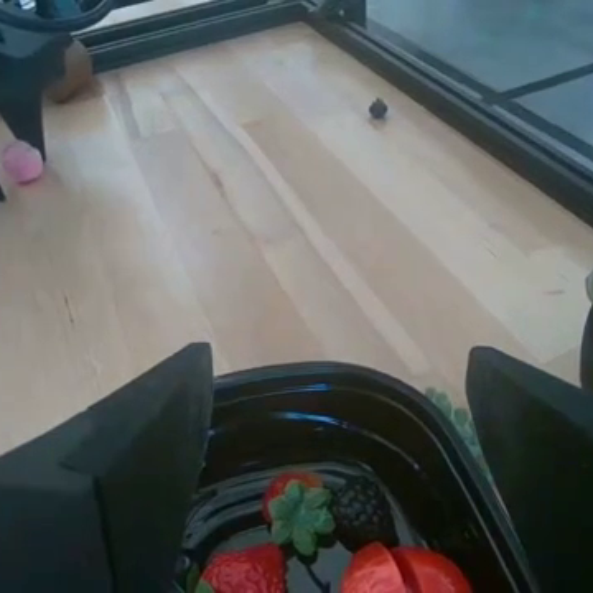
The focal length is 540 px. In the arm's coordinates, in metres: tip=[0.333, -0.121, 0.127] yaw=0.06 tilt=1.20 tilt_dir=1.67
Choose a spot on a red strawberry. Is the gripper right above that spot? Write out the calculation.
Red strawberry: at (246, 569)
Going straight down, the gripper lands at: (350, 579)
Offset right in the picture ≈ -0.038 m
Offset up in the picture ≈ 0.008 m
Picture right, in the arm's axes = (cos(yaw), sin(yaw)) = (cos(0.06), sin(0.06)) = (0.998, 0.060)
Picture up, in the arm's axes = (-sin(yaw), cos(yaw)) = (-0.060, 0.998)
Move = offset right × picture right + offset up × picture up = -0.038 × (0.998, 0.060) + 0.008 × (-0.060, 0.998) = (-0.038, 0.006) m
Goal = tip + move = (0.333, -0.121) + (-0.038, 0.006) = (0.295, -0.115) m
Distance to move = √((-0.038)² + 0.006²) = 0.038 m
Lined up (within 0.02 m)? 0.038 ≥ 0.02, so no
